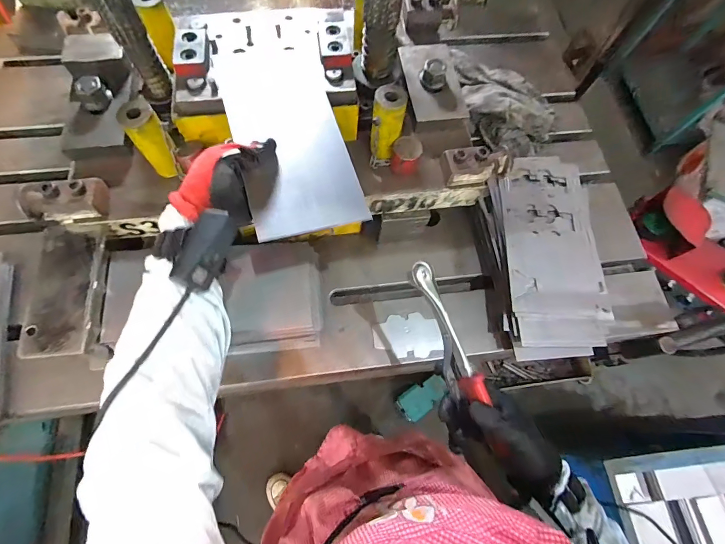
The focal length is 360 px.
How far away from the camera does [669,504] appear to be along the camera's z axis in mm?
1047

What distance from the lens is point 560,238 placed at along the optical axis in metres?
0.567

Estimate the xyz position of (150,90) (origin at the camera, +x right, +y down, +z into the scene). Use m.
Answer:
(-0.288, -0.247, 0.485)

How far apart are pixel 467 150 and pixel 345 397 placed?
1155mm

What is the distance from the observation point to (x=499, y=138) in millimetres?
689

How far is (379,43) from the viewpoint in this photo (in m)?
0.462

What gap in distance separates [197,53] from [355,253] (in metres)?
0.344

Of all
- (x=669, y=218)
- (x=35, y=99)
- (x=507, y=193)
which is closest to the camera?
(x=507, y=193)

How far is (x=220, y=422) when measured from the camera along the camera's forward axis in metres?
1.295

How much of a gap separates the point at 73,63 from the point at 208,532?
23.72 inches

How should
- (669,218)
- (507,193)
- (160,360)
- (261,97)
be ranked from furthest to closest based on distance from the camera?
(669,218)
(507,193)
(261,97)
(160,360)

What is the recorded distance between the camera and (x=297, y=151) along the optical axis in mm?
399

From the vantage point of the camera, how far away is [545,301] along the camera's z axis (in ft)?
1.739

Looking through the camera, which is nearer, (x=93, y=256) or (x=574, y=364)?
(x=93, y=256)

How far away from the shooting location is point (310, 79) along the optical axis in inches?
17.67

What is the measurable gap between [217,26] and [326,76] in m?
0.172

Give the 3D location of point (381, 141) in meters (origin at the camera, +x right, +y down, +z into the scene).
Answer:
(0.025, -0.176, 0.483)

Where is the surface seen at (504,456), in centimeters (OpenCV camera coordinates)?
(14.2, 18.5, 35.8)

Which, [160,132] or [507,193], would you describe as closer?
[160,132]

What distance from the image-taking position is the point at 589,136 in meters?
2.217

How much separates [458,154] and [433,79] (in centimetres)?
13.8

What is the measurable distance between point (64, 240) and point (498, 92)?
2.426 feet

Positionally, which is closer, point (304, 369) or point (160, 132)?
point (160, 132)
